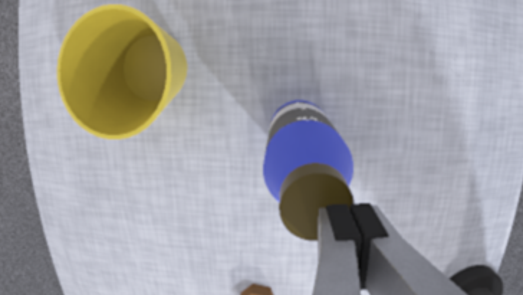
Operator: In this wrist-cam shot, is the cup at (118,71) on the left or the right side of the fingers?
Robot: left
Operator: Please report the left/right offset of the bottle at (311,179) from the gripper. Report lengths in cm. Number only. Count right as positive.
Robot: -1.5
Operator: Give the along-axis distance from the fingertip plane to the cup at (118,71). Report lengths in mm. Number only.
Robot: 146
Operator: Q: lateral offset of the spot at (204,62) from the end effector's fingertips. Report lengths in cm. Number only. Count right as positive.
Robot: -8.8
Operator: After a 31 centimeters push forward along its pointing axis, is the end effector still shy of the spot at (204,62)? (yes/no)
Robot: no
